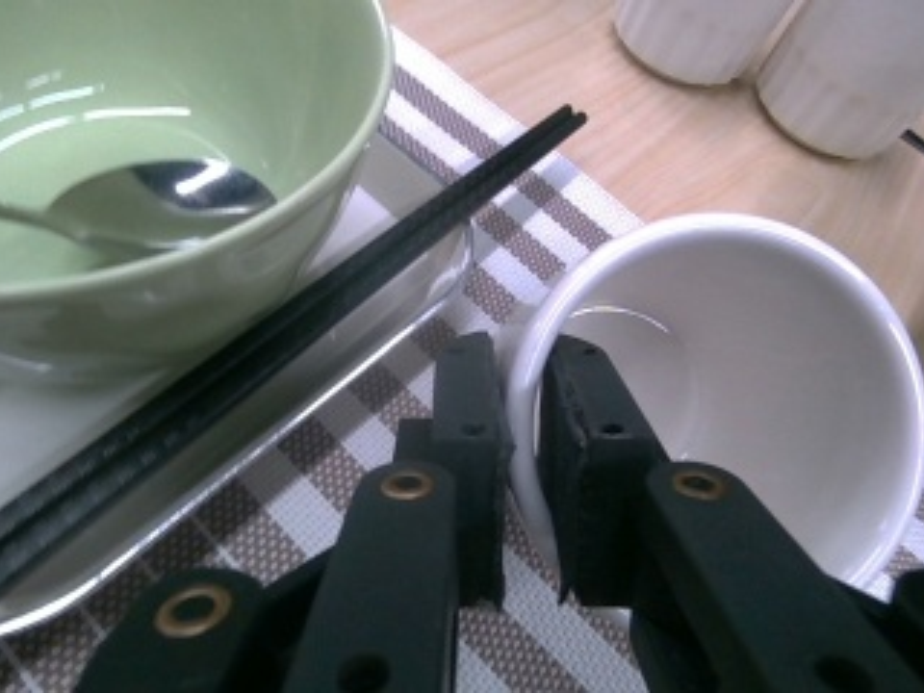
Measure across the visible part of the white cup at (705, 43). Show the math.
Physical size ≈ 5.3 cm
Endpoints: (625, 43), (763, 43)
Apparent size = 763 - 625 = 138 px
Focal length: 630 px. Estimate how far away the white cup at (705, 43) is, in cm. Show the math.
Distance = focal length × physical size / apparent size = 630 × 5.3 / 138 = 24.2 cm
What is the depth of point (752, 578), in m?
0.056
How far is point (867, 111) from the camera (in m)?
0.235
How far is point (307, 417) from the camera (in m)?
0.152
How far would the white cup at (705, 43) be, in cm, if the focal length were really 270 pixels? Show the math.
Distance = focal length × physical size / apparent size = 270 × 5.3 / 138 = 10.4 cm
